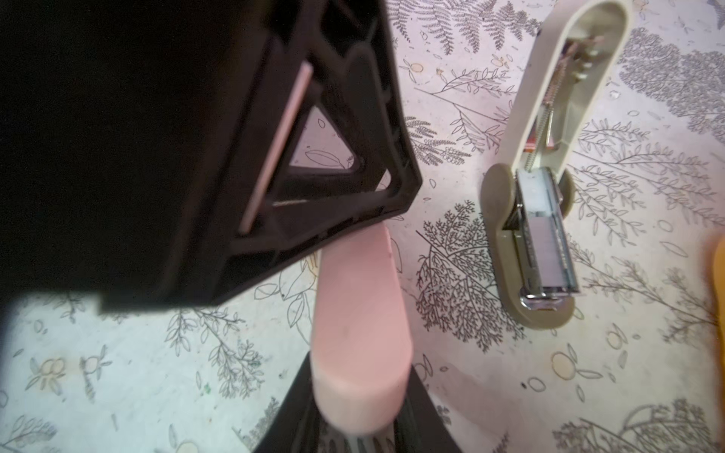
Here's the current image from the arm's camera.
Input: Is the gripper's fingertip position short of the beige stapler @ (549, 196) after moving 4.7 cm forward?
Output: No.
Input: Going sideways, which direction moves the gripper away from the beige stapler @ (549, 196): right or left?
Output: Left.
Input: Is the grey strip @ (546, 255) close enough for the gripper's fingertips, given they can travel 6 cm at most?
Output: No.
